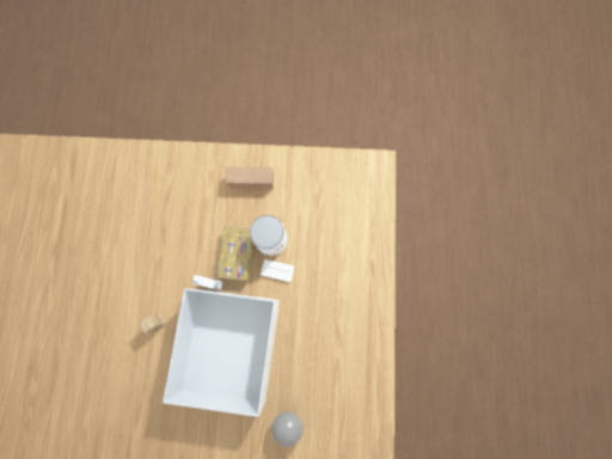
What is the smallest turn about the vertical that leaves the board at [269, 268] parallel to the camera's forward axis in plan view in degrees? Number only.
73
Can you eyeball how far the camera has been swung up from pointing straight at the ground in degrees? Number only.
11
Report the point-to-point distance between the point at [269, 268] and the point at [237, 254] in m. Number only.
0.083
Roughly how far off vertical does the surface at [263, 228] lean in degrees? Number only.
90
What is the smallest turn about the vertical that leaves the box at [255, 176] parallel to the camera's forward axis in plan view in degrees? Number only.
85
